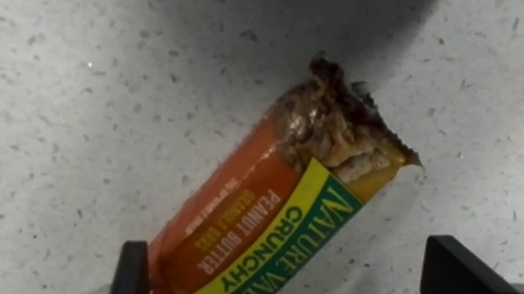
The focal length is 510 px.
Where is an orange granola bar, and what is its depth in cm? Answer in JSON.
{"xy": [220, 228], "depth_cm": 16.6}
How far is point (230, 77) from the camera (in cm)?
17.2
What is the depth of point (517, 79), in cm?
18.5
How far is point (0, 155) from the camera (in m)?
0.17
